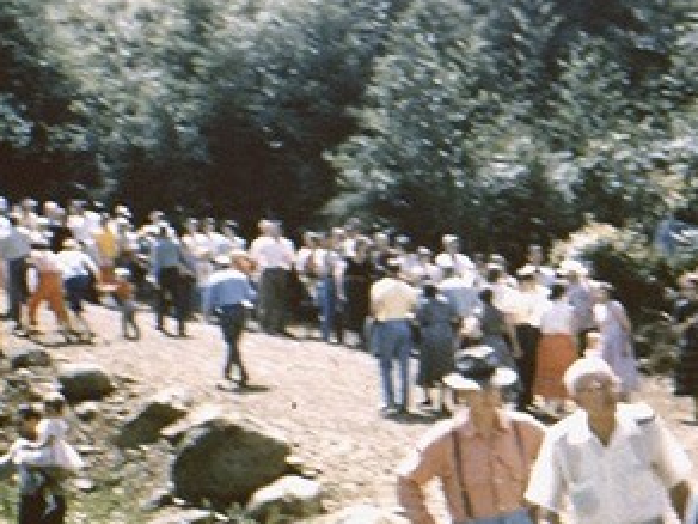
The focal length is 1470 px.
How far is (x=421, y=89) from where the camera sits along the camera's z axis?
2851cm

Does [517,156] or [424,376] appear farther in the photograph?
[517,156]

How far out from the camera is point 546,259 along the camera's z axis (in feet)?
88.9

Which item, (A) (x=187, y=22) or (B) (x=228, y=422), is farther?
(A) (x=187, y=22)

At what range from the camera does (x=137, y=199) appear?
32.9 metres

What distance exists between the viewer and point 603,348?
16347 mm

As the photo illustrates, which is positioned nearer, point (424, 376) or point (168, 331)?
point (424, 376)

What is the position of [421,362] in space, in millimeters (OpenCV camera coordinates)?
(809, 1113, 16271)

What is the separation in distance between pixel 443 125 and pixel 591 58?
3918 mm

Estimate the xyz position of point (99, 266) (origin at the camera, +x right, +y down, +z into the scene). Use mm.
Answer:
(-3932, 75, 23116)

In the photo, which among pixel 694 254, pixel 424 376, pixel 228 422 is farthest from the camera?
pixel 694 254

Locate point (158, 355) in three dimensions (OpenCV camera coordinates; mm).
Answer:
(-2366, 1161, 18276)

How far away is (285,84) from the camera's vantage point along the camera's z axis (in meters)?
32.3

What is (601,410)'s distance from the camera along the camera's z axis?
6.28 meters

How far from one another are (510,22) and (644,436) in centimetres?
2776

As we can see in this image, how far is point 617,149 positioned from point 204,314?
9.35m

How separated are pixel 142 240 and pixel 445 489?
18.8 metres

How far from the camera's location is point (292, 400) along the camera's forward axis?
1649 centimetres

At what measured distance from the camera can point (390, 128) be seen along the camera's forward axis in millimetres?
28521

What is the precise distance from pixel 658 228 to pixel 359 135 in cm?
750

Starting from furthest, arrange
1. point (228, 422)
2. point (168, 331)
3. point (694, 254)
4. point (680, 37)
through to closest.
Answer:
point (680, 37), point (694, 254), point (168, 331), point (228, 422)

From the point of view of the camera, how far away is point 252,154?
1283 inches

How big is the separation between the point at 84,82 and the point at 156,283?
14.5m
